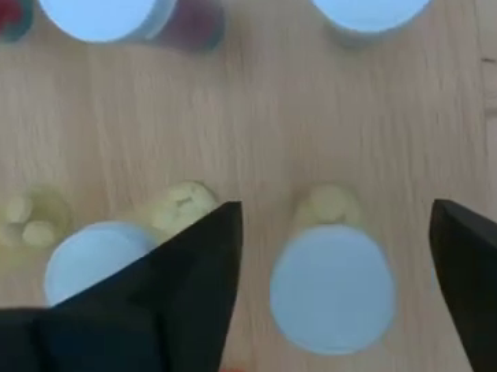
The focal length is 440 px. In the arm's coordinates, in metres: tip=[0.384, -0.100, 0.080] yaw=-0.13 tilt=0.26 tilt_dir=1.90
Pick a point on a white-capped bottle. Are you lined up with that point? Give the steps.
White-capped bottle: pixel (326, 286)
Spot straight below the gripper: (338, 220)
Gap right in the picture ≈ -0.002 m
Gap up in the picture ≈ -0.006 m
Picture right, in the arm's axes = (cos(yaw), sin(yaw)) = (cos(-0.13), sin(-0.13)) = (0.992, -0.130)
Picture up, in the arm's axes = (-sin(yaw), cos(yaw)) = (0.130, 0.992)
Move = gap right × picture right + gap up × picture up = -0.002 × (0.992, -0.130) + (-0.006) × (0.130, 0.992) = (-0.003, -0.006) m
Goal = tip + move = (0.384, -0.100) + (-0.003, -0.006) = (0.381, -0.106) m
Distance to move = √((-0.003)² + (-0.006)²) = 0.007 m
Lined up (within 0.02 m)? 0.007 < 0.02, so yes
